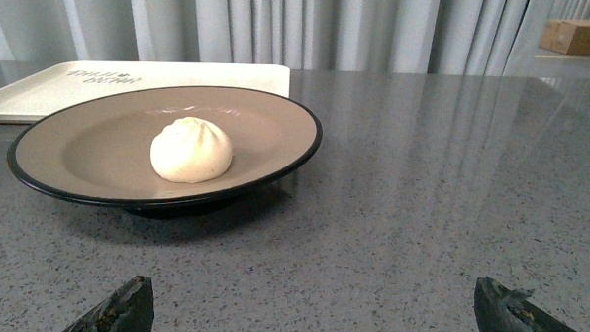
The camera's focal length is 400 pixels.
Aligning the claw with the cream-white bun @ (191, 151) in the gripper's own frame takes 0.065 m to the left and 0.037 m down.
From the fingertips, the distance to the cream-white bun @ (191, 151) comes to 0.191 m.
